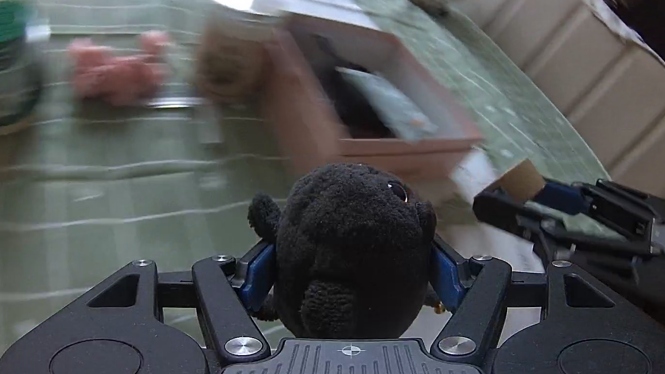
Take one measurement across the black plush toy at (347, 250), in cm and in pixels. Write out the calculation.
True size ≈ 5.2 cm
Edges: (275, 250), (431, 250)
Size in the image = 431 - 275 = 156 px
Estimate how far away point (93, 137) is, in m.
0.23
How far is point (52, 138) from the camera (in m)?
0.20
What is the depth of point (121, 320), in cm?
6.0
